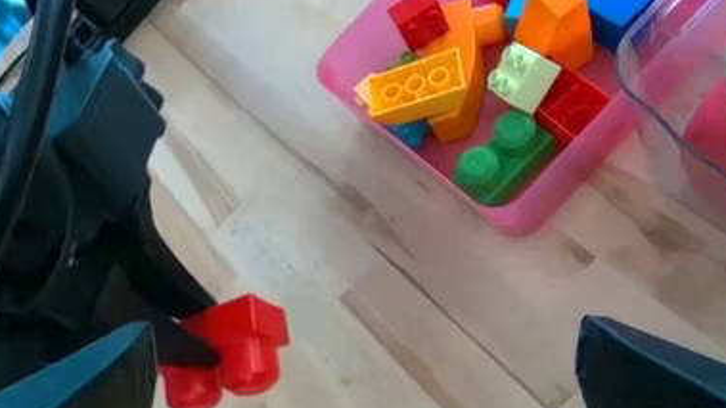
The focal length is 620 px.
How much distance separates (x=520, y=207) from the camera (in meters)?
0.373

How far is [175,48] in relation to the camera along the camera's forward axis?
63.2 centimetres

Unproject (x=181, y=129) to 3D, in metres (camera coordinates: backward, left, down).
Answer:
(-0.580, 0.171, -0.069)

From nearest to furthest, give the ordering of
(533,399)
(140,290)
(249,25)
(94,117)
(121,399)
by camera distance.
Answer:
1. (121,399)
2. (94,117)
3. (140,290)
4. (533,399)
5. (249,25)

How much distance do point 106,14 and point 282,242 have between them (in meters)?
0.357

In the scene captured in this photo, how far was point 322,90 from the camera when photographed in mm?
527

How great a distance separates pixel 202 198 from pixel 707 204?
37.4cm

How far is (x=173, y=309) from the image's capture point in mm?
277

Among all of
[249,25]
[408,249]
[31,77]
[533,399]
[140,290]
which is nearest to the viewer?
[31,77]

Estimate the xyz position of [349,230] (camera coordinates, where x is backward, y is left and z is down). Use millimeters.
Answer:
(-461, 11, 20)

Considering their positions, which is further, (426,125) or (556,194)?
(426,125)

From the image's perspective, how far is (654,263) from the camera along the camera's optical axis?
14.50 inches

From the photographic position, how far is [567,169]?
374mm

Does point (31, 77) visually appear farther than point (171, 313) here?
No

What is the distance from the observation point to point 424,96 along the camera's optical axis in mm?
413

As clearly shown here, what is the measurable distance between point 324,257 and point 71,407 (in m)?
0.388

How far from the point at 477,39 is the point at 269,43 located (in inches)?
8.40

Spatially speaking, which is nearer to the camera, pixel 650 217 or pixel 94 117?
pixel 94 117

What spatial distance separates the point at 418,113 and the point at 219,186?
19.8 centimetres

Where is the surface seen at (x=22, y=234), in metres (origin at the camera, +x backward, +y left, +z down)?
(-0.205, 0.116, 0.010)

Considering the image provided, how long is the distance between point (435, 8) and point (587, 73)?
110 mm

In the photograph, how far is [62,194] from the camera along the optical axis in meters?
0.203

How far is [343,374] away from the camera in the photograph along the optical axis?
0.415 m
